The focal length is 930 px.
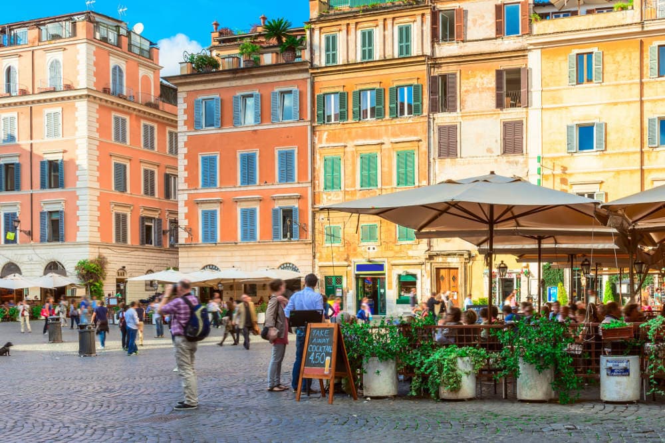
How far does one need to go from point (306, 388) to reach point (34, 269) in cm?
4117

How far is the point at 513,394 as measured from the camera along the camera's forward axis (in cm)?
1198

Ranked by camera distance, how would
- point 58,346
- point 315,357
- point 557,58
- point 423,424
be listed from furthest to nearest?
point 557,58 → point 58,346 → point 315,357 → point 423,424

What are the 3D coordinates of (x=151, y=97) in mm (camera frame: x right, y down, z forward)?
(-10756, -7342, 55000)

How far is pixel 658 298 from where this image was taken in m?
34.5

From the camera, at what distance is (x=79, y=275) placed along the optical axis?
4822 cm

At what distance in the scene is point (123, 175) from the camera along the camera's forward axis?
5178cm

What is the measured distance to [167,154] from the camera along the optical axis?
182ft

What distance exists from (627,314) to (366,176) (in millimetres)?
29990

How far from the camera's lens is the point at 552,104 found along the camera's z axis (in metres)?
39.4

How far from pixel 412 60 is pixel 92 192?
1884cm

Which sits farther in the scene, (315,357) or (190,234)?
(190,234)

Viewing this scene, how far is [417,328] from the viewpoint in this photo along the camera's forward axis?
11.9m

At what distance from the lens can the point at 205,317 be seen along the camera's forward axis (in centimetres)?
1119

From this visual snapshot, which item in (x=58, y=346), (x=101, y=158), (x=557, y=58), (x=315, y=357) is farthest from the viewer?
(x=101, y=158)

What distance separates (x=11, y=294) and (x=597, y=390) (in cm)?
4366

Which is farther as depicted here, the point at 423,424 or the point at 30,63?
the point at 30,63

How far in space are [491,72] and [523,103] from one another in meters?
2.06

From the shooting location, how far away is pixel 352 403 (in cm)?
1145

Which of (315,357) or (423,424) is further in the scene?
(315,357)

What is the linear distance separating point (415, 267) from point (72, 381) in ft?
89.7

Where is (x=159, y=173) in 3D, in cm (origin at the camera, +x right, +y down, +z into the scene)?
(-1021, -286, 5459)

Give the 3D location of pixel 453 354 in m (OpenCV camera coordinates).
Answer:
(1.49, 1.65, 11.44)
